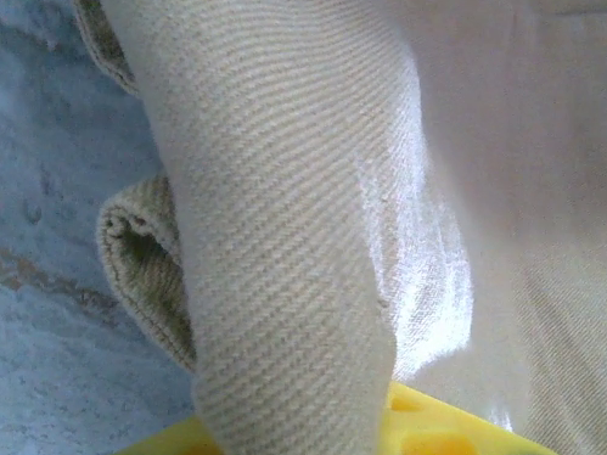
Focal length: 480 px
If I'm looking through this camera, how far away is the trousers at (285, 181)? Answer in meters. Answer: 0.065 m
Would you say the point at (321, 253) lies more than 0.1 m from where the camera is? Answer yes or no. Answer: no
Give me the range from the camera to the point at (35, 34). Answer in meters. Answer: 0.149 m
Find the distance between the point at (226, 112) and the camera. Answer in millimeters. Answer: 66 mm
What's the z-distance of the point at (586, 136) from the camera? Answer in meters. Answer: 0.238 m
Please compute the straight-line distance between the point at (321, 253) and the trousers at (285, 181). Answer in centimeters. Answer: 1.1 cm
